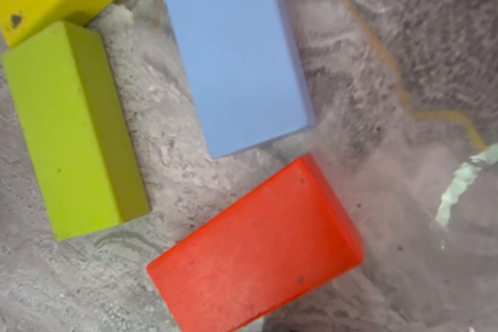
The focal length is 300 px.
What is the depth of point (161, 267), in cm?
9.0
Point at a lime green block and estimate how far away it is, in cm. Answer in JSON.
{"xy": [60, 79], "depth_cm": 9.1}
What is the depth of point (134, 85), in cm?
10.1
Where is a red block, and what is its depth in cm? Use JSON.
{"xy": [281, 243], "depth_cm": 7.8}
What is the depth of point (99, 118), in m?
0.09
